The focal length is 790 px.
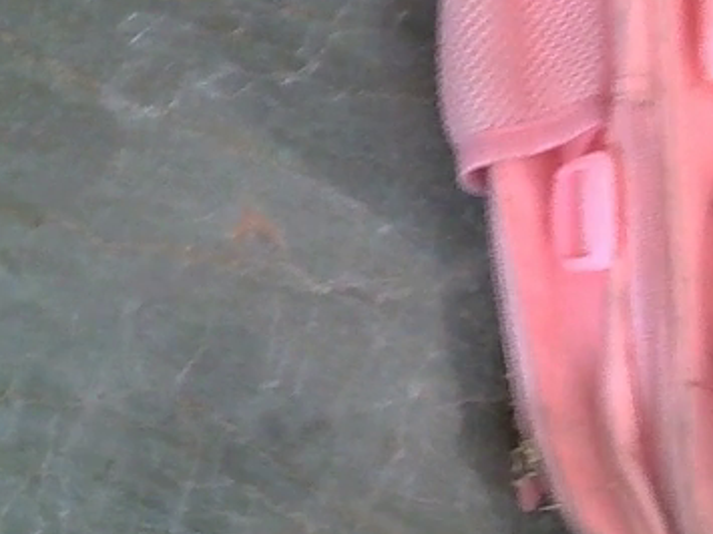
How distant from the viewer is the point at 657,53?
0.226 meters

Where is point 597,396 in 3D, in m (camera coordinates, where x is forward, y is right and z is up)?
(0.240, 0.075, -0.040)

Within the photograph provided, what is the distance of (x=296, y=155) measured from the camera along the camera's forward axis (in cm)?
28.2

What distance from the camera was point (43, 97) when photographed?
27.0 cm

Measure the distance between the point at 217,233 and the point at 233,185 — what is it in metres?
0.018

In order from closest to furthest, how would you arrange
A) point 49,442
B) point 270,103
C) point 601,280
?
point 601,280, point 49,442, point 270,103

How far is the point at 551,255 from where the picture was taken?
24.8 centimetres

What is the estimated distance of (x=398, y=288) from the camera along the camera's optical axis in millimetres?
283

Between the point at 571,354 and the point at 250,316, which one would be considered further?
the point at 250,316

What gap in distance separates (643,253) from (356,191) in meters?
0.104

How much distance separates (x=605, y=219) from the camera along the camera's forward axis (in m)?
0.223

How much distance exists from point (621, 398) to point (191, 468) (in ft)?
0.463

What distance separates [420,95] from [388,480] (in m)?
0.140

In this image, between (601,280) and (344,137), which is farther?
(344,137)

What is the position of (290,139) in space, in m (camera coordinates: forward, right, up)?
(0.282, -0.023, 0.045)

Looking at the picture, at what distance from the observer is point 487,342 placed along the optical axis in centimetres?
28.7

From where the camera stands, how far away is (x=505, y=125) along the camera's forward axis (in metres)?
0.242

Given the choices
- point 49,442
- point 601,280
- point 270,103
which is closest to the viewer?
point 601,280

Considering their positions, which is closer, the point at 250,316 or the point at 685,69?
the point at 685,69

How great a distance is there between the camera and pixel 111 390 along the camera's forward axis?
26.3cm

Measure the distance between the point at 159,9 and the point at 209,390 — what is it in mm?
133

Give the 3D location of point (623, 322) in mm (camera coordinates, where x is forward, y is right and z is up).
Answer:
(229, 79, -16)

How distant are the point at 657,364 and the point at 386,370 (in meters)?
0.094
